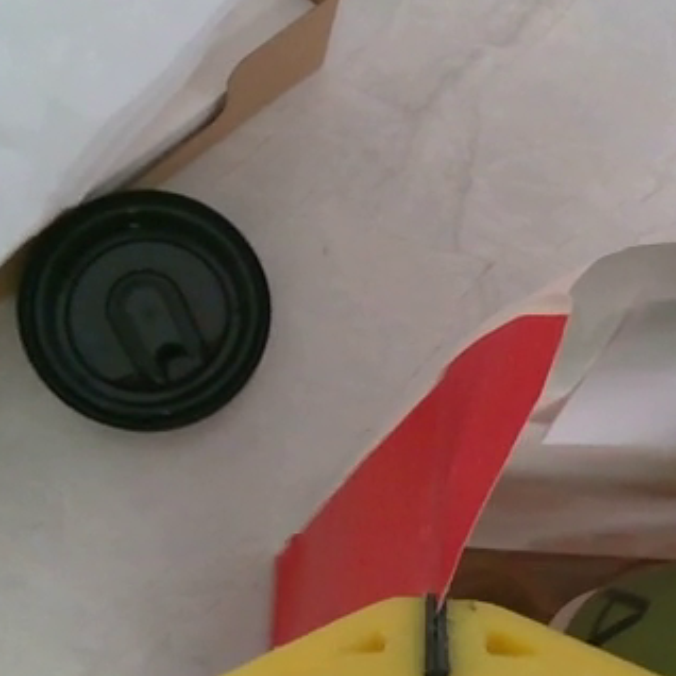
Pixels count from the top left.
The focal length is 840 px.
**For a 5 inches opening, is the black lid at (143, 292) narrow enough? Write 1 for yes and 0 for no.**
1

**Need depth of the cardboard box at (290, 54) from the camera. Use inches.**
about 13.9 inches

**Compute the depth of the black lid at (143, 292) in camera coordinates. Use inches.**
about 12.8 inches

